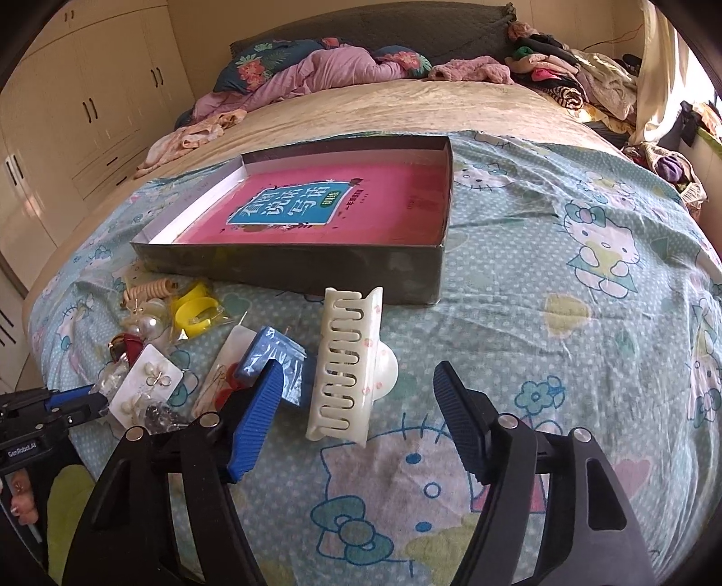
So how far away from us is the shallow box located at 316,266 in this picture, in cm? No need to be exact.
16 centimeters
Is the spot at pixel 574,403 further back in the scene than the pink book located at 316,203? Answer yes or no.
no
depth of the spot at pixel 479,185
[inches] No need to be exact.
10 inches
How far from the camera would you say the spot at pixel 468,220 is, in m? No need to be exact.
0.21 meters
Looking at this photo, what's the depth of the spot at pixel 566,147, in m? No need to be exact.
0.29 meters
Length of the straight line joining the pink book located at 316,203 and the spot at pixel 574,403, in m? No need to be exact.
0.26 meters
